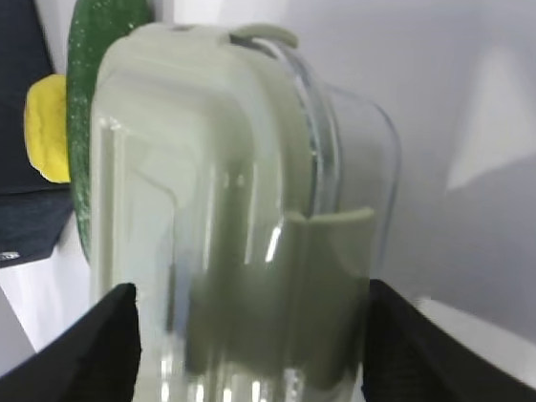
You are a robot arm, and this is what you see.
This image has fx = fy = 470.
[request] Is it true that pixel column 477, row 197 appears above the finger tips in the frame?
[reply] Yes.
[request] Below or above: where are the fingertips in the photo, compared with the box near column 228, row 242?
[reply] The fingertips appear below the box near column 228, row 242 in the photo.
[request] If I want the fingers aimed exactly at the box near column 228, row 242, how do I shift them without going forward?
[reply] The in-plane displacement between the gripper axis and the box near column 228, row 242 amounts to 0.4 cm left and 2.4 cm up.
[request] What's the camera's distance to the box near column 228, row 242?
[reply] Measured from the camera, the box near column 228, row 242 is 10.1 cm away.
